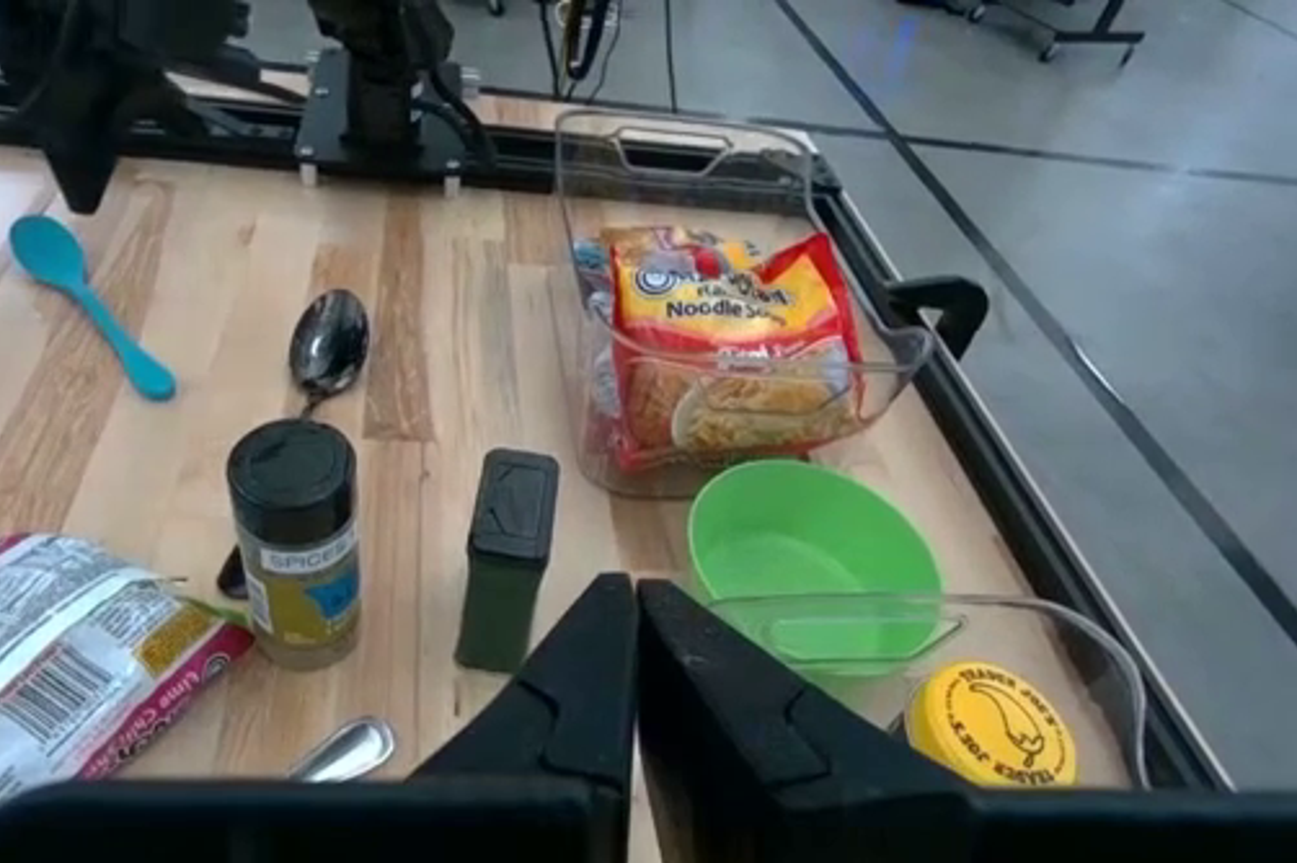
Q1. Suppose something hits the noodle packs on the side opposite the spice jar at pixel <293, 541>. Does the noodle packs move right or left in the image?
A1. left

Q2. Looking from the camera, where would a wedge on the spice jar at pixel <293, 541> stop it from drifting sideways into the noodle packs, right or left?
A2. right

